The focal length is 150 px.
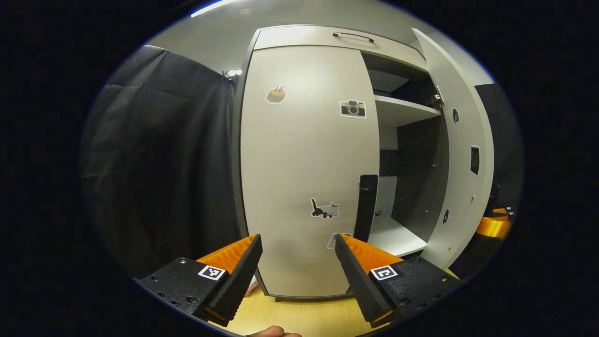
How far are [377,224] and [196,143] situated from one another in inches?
36.46

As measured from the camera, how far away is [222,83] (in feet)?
2.359

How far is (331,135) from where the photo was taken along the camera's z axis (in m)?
0.238

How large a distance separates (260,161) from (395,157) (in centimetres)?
53.9

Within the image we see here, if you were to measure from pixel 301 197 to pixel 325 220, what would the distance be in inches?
2.60

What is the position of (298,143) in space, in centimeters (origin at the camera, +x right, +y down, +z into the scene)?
(-0.2, -5.0, 24.1)

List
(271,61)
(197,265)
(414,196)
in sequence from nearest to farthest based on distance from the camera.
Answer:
(197,265) < (271,61) < (414,196)

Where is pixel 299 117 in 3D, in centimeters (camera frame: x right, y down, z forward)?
(0.0, -10.1, 23.7)

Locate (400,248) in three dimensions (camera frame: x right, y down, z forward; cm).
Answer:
(30.1, 26.4, 31.2)

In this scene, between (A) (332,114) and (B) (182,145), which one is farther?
(B) (182,145)

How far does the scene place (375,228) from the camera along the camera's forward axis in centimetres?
47.7

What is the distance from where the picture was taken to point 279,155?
243 mm

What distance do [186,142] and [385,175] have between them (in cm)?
89.4

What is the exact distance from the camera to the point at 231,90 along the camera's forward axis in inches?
30.69

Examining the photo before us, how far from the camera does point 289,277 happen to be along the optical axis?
27.7 cm

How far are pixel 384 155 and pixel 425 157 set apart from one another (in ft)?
0.616

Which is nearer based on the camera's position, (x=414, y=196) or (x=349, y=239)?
(x=349, y=239)

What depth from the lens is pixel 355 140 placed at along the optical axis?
23.8 centimetres

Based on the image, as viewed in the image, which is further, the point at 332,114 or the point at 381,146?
the point at 381,146

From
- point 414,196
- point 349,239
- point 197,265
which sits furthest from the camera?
point 414,196

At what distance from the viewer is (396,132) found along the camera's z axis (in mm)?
511

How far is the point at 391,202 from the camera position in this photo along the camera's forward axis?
0.546 meters

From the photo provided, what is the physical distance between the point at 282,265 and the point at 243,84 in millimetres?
437
